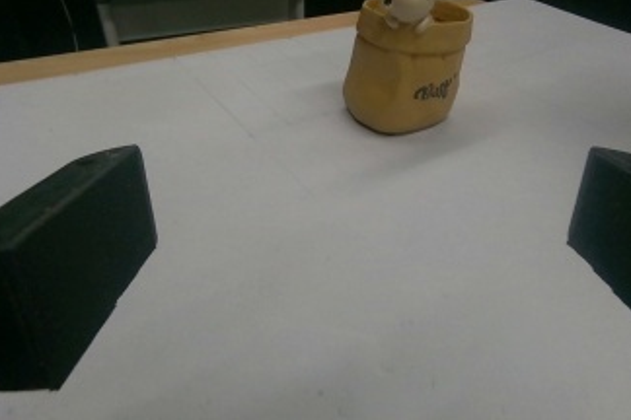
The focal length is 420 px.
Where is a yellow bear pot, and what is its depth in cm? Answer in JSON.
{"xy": [406, 70], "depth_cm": 27.1}
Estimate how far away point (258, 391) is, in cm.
15.5
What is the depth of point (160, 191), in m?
0.24
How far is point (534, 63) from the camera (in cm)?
43.5
